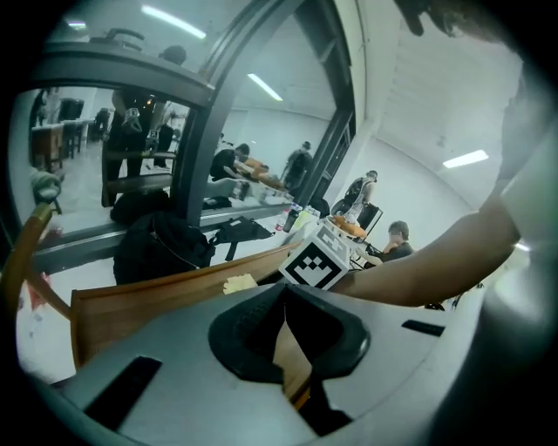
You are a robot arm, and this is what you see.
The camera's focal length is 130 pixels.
Distance from camera: which is greater, the cloth @ (237,283) or point (252,268)? Answer: Looks like point (252,268).
Tell me the distance between point (247,200) and the cloth @ (237,283). In cm, please. Answer: The distance is about 129.3 cm.
Tell which is farther away: point (328,244) or point (247,200). Answer: Point (247,200) sits farther back.
What's the straight distance from point (323,135) over to point (252,268) in cm? Answer: approx 213.3 cm
Less than 80 cm between the lens and point (316,165)? Answer: No.
Looking at this photo, what's the depth of point (402,191) in cm? Answer: Maybe 254.9 cm.
Point (316,253) is how far from the camera in cm? Answer: Around 15.2 cm.
